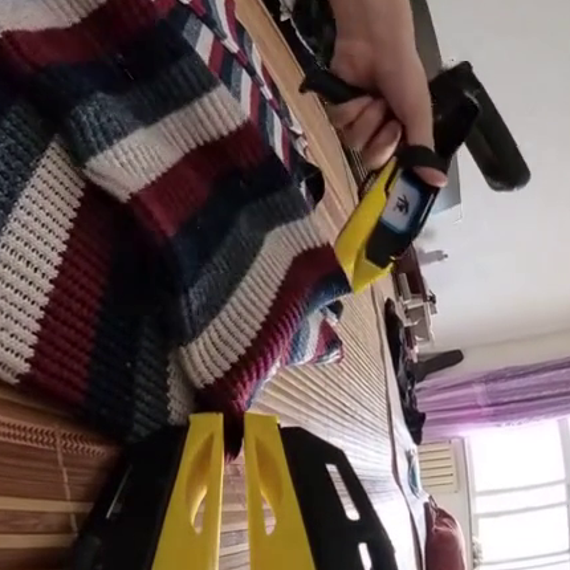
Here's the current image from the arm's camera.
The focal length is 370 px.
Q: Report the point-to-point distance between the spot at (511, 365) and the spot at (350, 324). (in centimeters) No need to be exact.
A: Approximately 363 cm.
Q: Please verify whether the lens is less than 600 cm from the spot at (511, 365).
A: Yes.
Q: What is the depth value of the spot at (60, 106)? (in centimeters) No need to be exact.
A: Approximately 10 cm.
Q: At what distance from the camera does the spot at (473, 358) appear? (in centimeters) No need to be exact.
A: Approximately 358 cm.
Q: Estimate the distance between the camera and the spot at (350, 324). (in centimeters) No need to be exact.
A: Approximately 57 cm.
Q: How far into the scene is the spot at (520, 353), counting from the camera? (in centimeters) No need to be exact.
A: Approximately 341 cm.
